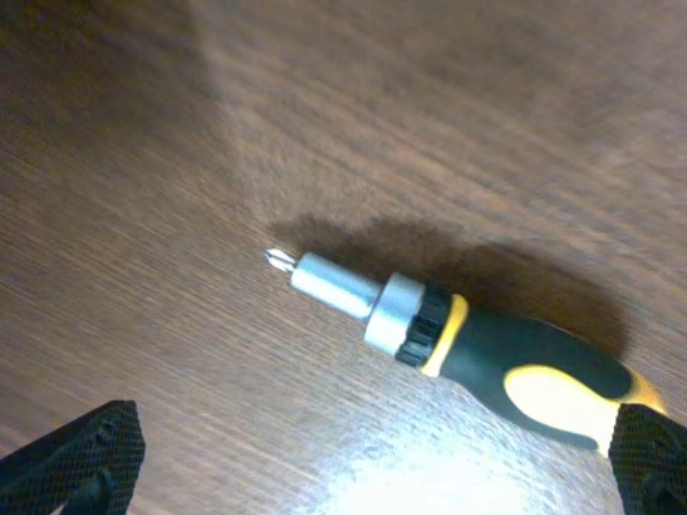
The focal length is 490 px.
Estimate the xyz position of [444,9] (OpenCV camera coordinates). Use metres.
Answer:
(0.029, -0.072, 0.137)

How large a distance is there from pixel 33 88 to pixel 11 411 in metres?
0.111

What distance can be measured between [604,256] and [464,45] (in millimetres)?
77

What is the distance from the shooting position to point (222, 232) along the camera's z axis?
6.16 inches

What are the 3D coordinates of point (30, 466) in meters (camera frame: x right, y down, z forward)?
(-0.043, 0.029, 0.070)

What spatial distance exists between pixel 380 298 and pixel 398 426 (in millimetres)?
55

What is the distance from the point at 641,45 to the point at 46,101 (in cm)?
18.0

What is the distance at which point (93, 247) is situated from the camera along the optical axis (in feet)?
0.533

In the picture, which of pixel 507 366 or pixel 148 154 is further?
pixel 148 154

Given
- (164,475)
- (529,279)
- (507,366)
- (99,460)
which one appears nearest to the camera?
(99,460)

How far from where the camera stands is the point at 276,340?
161 mm

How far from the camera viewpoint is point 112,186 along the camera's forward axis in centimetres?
15.8

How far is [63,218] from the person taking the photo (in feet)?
0.530

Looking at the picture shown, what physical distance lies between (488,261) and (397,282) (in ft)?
0.110

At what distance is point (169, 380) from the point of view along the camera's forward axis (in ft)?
0.551

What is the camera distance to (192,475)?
0.570 ft

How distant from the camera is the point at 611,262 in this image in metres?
0.144

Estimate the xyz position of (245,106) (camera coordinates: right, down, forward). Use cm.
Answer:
(-3.0, -4.6, 14.8)

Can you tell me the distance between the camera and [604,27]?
132mm

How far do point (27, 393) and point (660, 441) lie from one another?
19.0 cm

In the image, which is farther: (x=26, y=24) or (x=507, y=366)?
(x=26, y=24)

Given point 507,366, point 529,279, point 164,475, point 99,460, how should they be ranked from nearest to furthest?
point 99,460
point 507,366
point 529,279
point 164,475

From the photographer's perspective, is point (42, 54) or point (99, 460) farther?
point (42, 54)
